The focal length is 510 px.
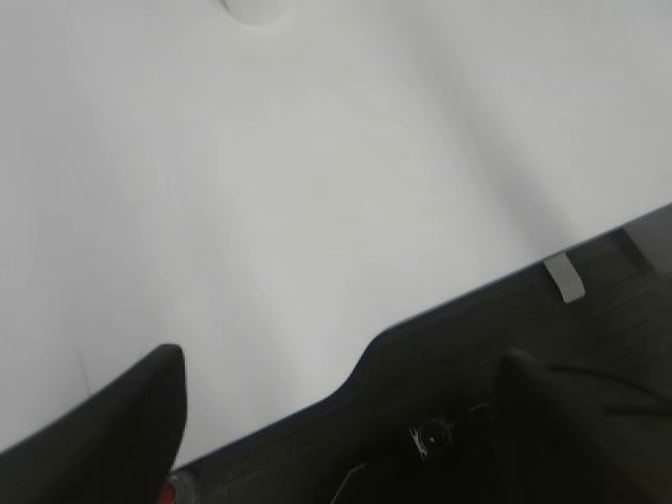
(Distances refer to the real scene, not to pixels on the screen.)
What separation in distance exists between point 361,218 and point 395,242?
29mm

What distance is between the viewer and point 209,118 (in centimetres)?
39.2

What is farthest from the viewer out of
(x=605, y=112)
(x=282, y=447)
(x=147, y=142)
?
(x=282, y=447)

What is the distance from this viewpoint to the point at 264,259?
1.151 feet

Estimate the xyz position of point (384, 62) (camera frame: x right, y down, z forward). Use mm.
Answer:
(41, -145, 434)

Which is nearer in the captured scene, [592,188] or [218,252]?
[218,252]

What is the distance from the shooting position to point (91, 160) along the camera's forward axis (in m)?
0.366

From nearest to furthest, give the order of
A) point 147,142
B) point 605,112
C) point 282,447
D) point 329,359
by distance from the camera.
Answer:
point 329,359 → point 147,142 → point 605,112 → point 282,447

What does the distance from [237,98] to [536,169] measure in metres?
0.241

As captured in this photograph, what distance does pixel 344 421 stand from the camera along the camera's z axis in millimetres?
1048

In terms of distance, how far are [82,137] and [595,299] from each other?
1.172 metres

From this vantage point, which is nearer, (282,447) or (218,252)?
(218,252)

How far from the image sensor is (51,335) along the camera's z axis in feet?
1.035

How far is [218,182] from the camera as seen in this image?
37.1 centimetres

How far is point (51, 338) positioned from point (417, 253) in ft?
0.789

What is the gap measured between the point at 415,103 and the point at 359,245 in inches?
5.36

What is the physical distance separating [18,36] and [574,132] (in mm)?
449

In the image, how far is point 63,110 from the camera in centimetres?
37.9

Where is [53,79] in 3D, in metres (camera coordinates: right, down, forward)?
(-0.211, -0.116, 0.389)

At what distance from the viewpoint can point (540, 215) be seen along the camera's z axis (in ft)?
1.293

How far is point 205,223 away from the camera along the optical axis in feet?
1.170

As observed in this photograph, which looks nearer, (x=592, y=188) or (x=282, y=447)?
(x=592, y=188)

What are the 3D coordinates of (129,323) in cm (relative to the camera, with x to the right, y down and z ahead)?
(-12.8, 5.5, 32.3)
